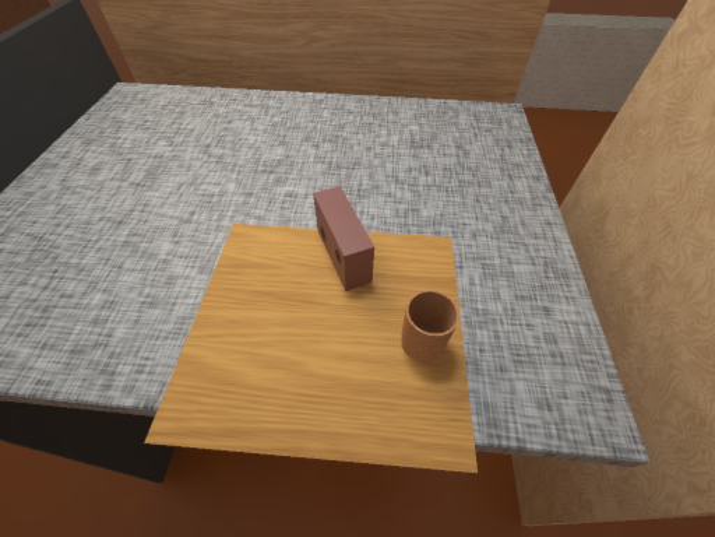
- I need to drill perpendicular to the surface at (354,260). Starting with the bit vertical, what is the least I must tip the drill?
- 89 degrees
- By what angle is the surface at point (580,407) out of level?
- 0 degrees
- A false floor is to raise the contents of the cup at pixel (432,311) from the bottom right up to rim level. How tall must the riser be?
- 6.0 centimetres
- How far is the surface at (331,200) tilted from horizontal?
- 0 degrees
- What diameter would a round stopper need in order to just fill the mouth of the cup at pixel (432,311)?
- 4.6 centimetres
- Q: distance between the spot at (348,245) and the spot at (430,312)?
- 11.6 centimetres
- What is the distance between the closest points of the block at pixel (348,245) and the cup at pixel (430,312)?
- 7.2 centimetres
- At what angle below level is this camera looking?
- 53 degrees
